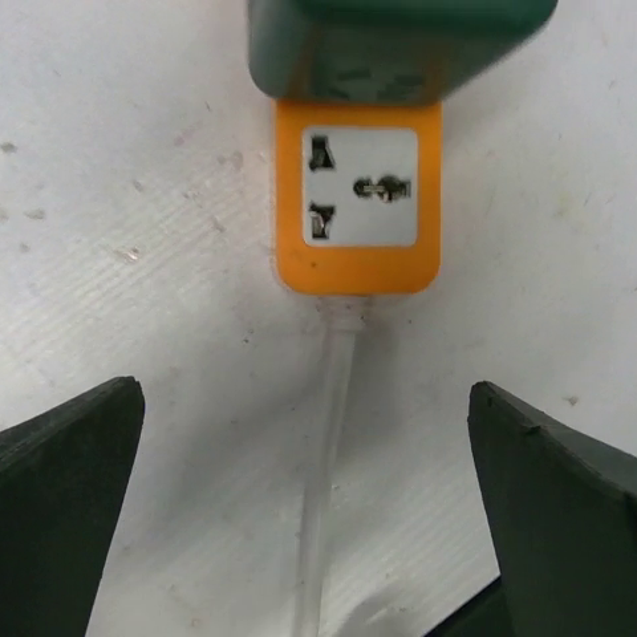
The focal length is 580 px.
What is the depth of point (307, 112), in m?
0.161
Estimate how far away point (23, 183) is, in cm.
18.2
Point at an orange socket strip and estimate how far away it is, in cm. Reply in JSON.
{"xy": [324, 268], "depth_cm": 16.7}
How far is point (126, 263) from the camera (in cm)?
18.8
